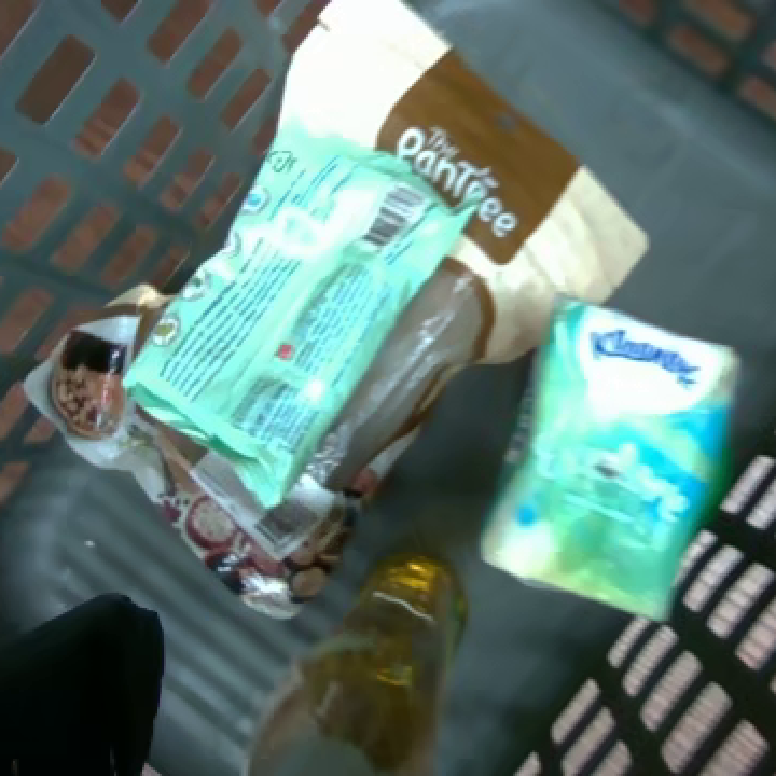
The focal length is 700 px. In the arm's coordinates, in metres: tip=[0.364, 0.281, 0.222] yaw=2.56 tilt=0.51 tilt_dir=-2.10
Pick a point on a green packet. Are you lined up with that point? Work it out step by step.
Green packet: at (298, 305)
Going straight down, the gripper lands at: (489, 538)
Error right in the image: about -0.067 m
Error up in the image: about 0.069 m
Image right, in the arm's axes = (cos(yaw), sin(yaw)) = (cos(2.56), sin(2.56)) = (-0.836, 0.549)
Image up, in the arm's axes = (-sin(yaw), cos(yaw)) = (-0.549, -0.836)
Move = error right * image right + error up * image up = -0.067 * (-0.836, 0.549) + 0.069 * (-0.549, -0.836) = (0.018, -0.094) m
New position = tip + move = (0.364, 0.281) + (0.018, -0.094) = (0.382, 0.187) m
Length of the move = sqrt(0.018^2 + (-0.094)^2) = 0.096 m
Lined up (within 0.02 m)? 0.096 >= 0.02, so no
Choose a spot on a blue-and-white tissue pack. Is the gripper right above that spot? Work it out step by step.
Blue-and-white tissue pack: at (621, 462)
Going straight down, the gripper lands at: (489, 538)
Error right in the image: about 0.032 m
Error up in the image: about 0.020 m
Image right, in the arm's axes = (cos(yaw), sin(yaw)) = (cos(2.56), sin(2.56)) = (-0.836, 0.549)
Image up, in the arm's axes = (-sin(yaw), cos(yaw)) = (-0.549, -0.836)
Move = error right * image right + error up * image up = 0.032 * (-0.836, 0.549) + 0.020 * (-0.549, -0.836) = (-0.038, 0.001) m
New position = tip + move = (0.364, 0.281) + (-0.038, 0.001) = (0.326, 0.282) m
Length of the move = sqrt((-0.038)^2 + 0.001^2) = 0.038 m
Lined up (within 0.02 m)? 0.038 >= 0.02, so no
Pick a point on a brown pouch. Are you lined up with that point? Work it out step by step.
Brown pouch: at (535, 216)
Going straight down, the gripper lands at: (489, 538)
Error right in the image: about 0.014 m
Error up in the image: about 0.108 m
Image right, in the arm's axes = (cos(yaw), sin(yaw)) = (cos(2.56), sin(2.56)) = (-0.836, 0.549)
Image up, in the arm's axes = (-sin(yaw), cos(yaw)) = (-0.549, -0.836)
Move = error right * image right + error up * image up = 0.014 * (-0.836, 0.549) + 0.108 * (-0.549, -0.836) = (-0.071, -0.083) m
New position = tip + move = (0.364, 0.281) + (-0.071, -0.083) = (0.293, 0.198) m
Length of the move = sqrt((-0.071)^2 + (-0.083)^2) = 0.109 m
Lined up (within 0.02 m)? 0.109 >= 0.02, so no
